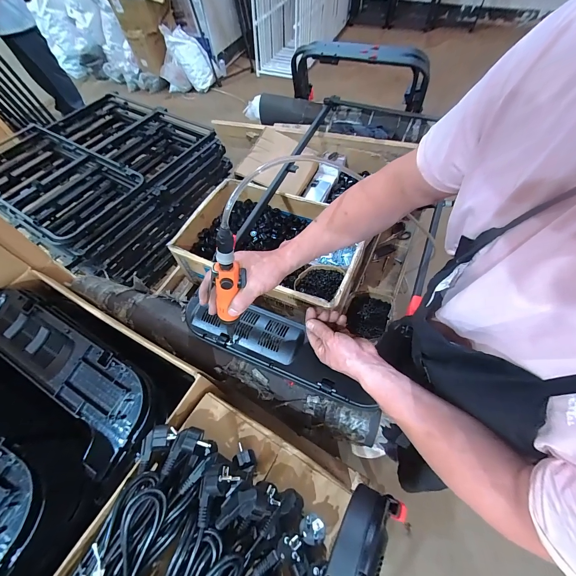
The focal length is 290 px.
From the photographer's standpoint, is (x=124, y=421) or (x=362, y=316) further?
(x=362, y=316)

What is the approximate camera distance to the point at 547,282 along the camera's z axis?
24.6 centimetres

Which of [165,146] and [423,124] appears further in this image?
[165,146]

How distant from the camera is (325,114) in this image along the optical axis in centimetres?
113.0

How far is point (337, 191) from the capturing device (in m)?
1.084

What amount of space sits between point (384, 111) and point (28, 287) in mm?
1250

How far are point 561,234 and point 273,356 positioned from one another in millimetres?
473

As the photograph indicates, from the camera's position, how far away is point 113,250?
56.48 inches

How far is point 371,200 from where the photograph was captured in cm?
46.1

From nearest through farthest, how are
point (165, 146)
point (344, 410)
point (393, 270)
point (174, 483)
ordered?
point (174, 483) < point (344, 410) < point (393, 270) < point (165, 146)

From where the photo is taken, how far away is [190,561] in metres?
0.372

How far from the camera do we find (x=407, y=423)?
422 millimetres

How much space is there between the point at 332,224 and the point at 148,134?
2.096m

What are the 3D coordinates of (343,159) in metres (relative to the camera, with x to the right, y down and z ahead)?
(0.219, -0.502, 1.119)

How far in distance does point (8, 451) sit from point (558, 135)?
761 millimetres

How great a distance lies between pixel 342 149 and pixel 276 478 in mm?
1074

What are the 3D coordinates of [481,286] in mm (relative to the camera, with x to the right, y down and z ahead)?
(207, -1, 306)

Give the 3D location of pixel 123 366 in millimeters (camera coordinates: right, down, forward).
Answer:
(-308, 147, 536)

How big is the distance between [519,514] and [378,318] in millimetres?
550

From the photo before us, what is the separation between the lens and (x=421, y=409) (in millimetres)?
418

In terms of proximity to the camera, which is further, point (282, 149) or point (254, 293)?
point (282, 149)

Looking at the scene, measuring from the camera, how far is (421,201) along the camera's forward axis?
1.480 ft

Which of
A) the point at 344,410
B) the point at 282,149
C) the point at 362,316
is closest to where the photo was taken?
the point at 344,410
